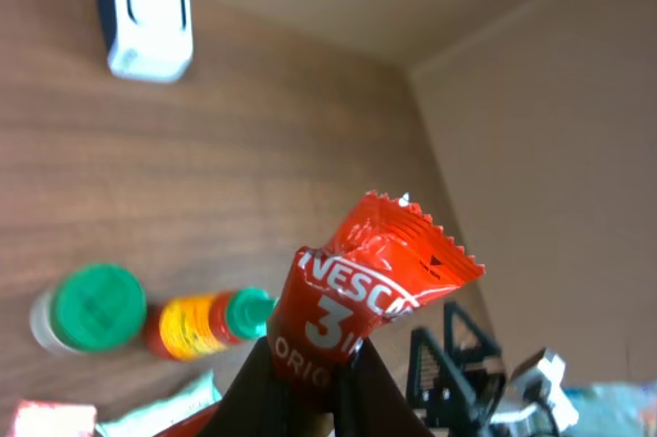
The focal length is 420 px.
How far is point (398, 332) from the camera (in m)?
0.692
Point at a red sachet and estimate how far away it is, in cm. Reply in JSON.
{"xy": [390, 264], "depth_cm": 7.5}
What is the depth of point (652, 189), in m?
0.728
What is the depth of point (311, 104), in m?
0.725
